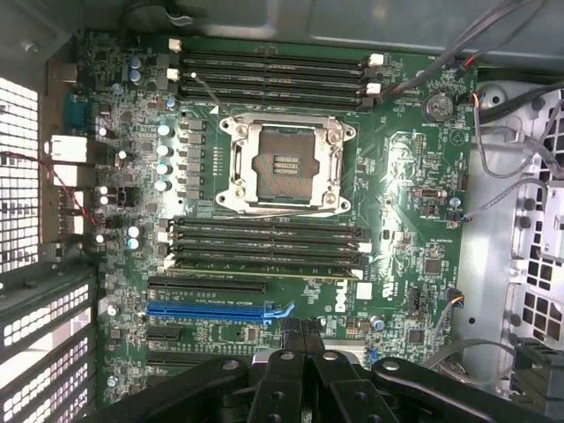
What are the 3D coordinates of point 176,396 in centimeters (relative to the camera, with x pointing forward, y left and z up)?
(8.2, 2.5, -4.3)

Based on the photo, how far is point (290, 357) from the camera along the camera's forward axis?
106 mm

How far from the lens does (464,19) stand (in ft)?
0.709

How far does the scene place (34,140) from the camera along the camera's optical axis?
0.222 meters

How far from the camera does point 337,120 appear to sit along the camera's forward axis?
10.28 inches

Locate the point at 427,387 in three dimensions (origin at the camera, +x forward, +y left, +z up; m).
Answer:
(0.087, -0.037, -0.043)

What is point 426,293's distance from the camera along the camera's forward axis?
0.278 meters

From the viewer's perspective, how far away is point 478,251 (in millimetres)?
295

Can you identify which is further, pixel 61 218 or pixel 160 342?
pixel 160 342

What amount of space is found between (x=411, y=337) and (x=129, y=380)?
0.231 meters

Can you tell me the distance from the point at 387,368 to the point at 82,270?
0.241 meters

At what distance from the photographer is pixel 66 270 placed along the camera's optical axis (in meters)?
0.252

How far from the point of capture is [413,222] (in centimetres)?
27.3

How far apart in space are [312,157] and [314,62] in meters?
0.071

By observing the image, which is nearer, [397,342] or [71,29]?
[71,29]

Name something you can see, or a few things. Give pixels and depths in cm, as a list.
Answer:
- motherboard (290,175): 26.5 cm

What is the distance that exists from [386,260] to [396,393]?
7.51 inches

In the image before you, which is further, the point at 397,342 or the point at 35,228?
the point at 397,342
